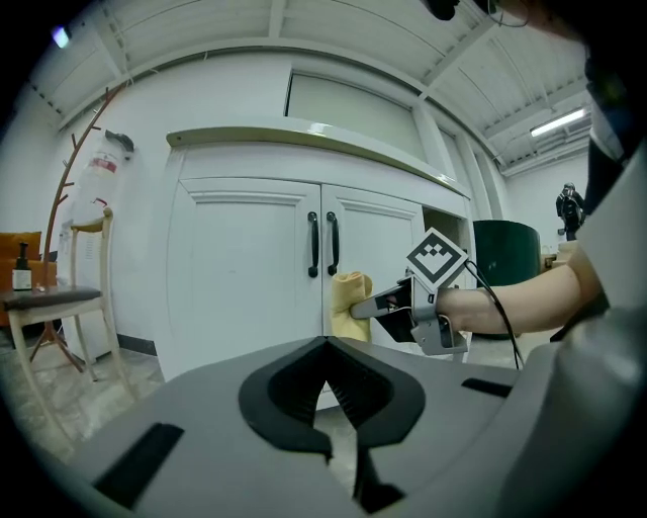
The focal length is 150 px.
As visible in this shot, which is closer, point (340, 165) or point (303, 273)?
point (303, 273)

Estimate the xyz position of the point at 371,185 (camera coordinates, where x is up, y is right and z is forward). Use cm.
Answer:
(17.5, 11.3, 32.8)

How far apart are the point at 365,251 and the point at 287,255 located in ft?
0.528

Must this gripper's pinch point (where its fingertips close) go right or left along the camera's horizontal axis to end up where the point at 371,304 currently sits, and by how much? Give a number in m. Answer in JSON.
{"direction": "right", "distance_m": 0.066}

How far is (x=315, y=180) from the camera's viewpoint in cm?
29.1

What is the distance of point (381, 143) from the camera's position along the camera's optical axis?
12.65 inches

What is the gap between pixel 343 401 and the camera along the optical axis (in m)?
0.081

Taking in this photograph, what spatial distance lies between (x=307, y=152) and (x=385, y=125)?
66.38 inches

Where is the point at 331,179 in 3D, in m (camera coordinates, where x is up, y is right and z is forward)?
(0.171, 0.017, 0.301)

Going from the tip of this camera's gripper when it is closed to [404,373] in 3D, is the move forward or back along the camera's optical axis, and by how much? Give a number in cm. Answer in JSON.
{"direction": "back", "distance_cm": 5.5}

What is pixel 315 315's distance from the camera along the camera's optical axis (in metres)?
0.277

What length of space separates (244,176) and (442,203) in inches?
22.11

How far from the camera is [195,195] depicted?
22.4cm

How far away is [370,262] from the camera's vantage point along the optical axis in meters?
0.319

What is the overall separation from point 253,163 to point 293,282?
248 millimetres

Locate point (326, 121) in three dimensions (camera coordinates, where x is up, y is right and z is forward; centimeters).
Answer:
(119.4, 2.5, 105.0)

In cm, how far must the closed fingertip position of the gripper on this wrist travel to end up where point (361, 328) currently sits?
16.1

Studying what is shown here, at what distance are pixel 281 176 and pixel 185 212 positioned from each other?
0.196 meters

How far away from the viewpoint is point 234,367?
0.060m

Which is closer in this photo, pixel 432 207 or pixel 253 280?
pixel 253 280

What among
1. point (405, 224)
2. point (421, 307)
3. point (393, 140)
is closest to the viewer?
point (421, 307)

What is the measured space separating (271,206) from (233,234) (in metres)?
0.086

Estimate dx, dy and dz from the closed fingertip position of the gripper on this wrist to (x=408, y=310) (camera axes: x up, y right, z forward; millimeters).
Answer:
(-17, 113, 83)

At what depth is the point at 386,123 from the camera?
1.256 meters

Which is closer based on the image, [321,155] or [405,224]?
[321,155]

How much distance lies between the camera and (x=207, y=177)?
0.230 meters

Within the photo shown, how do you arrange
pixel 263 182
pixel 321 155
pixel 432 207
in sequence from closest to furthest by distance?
pixel 263 182 → pixel 321 155 → pixel 432 207
